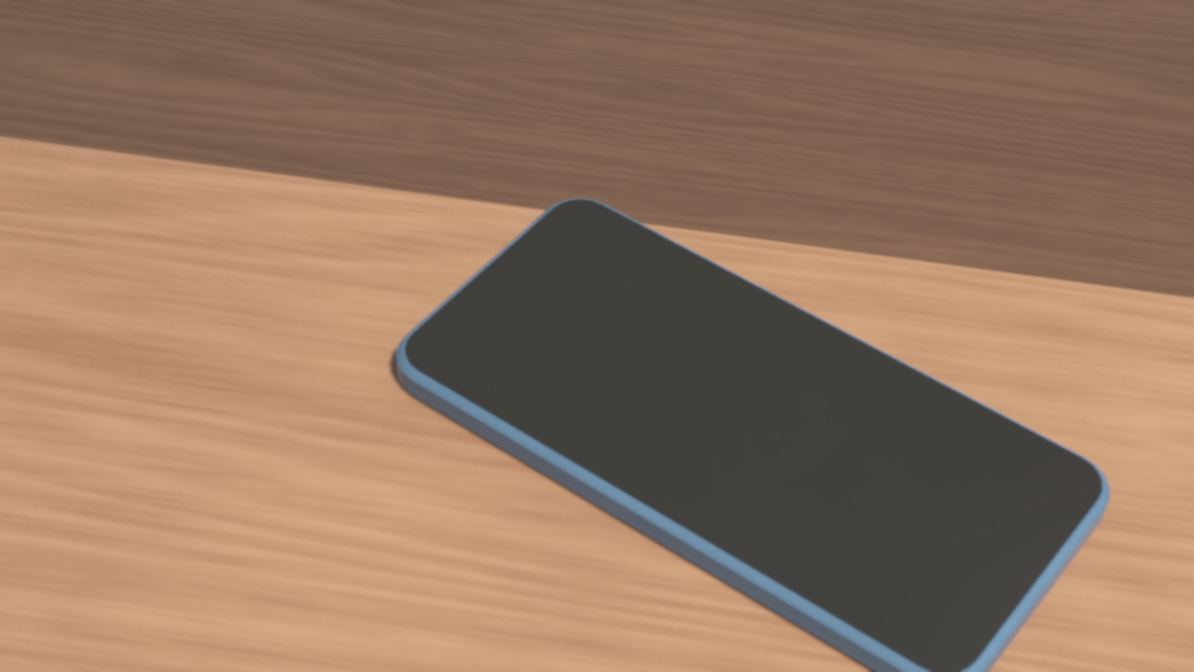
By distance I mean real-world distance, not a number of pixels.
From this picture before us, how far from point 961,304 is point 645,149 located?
1.128 metres

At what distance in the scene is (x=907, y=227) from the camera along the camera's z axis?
1582 millimetres

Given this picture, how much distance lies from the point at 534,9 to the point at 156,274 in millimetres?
1258

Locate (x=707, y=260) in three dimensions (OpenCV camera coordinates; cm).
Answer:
(2.6, -1.8, 51.1)

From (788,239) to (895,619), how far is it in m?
1.140

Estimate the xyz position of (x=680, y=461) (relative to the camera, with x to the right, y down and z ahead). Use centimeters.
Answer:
(1.8, 2.7, 46.8)

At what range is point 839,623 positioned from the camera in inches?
17.33

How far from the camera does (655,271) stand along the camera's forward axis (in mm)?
508

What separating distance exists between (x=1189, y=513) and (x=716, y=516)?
10.5 centimetres

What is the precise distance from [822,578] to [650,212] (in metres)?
1.148

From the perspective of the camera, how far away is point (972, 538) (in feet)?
1.495

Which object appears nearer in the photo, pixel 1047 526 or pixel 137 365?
pixel 1047 526

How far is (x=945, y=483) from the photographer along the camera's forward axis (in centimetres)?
46.6

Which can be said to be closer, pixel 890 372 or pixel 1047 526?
pixel 1047 526

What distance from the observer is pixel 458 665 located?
1.445 feet

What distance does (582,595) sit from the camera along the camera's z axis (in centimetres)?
45.3

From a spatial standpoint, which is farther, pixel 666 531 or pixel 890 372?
pixel 890 372

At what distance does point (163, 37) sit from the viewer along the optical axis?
1.711 meters

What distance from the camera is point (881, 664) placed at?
43.7 cm

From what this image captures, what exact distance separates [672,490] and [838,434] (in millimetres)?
41

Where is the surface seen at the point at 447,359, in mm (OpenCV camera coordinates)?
(-34, 5, 487)
